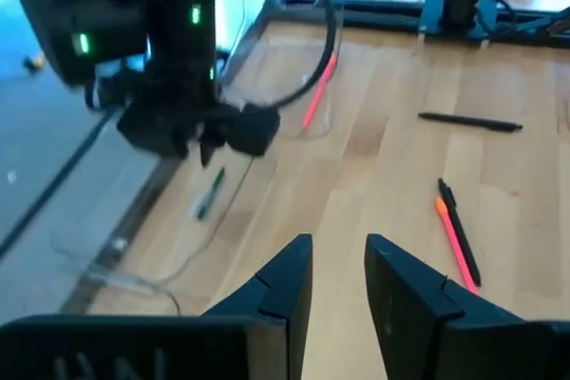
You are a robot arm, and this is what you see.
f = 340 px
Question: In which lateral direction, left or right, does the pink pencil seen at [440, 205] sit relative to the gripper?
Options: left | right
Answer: right

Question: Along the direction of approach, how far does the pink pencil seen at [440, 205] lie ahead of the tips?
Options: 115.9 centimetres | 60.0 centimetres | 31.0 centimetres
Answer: 31.0 centimetres

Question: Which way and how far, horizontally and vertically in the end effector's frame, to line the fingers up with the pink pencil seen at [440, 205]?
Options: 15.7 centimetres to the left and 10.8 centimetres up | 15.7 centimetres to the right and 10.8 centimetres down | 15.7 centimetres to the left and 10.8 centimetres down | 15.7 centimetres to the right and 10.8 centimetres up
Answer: 15.7 centimetres to the right and 10.8 centimetres down

